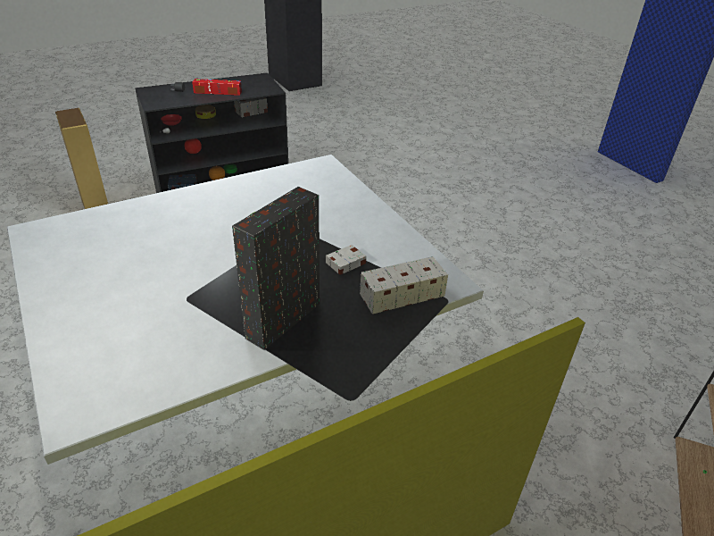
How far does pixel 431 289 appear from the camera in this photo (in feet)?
4.534

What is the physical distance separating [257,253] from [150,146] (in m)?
1.463

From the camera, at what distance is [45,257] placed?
148.3 centimetres

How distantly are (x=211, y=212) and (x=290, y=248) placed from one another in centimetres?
58.7

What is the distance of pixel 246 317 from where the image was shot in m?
1.226

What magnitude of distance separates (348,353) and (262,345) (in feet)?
0.608

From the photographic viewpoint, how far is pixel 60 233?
5.147 ft

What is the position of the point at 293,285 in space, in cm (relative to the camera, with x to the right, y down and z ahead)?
(-13.8, 3.8, 124.5)

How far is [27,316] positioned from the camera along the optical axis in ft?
4.294

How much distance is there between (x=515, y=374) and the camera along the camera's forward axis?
1152mm

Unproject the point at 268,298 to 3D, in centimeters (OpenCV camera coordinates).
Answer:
(-18.2, 6.3, 118.6)

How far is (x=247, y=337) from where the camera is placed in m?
1.264

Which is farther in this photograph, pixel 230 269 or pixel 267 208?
pixel 230 269

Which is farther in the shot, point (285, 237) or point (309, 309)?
point (309, 309)

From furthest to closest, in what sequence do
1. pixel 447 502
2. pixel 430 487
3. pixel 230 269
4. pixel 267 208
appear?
pixel 230 269 > pixel 447 502 > pixel 430 487 > pixel 267 208

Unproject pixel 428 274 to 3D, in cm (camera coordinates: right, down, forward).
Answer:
(17.0, 1.6, 137.0)

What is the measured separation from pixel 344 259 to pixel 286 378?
0.754 m

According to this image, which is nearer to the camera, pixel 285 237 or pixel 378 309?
pixel 285 237

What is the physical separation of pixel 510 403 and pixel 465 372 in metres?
0.216

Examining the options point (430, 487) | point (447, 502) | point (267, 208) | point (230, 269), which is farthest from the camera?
point (230, 269)

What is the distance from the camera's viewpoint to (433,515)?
1.342 m

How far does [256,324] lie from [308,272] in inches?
6.38

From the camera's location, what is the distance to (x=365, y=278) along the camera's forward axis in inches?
53.18
